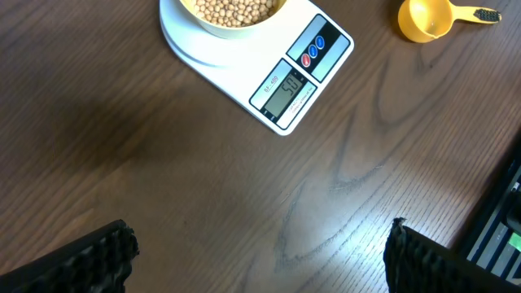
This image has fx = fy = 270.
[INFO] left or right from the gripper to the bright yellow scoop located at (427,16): right
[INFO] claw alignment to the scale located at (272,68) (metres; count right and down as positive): [0.011, -0.018]
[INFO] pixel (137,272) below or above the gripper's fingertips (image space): below
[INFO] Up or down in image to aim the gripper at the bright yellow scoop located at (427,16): up
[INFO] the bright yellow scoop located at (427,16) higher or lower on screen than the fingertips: higher
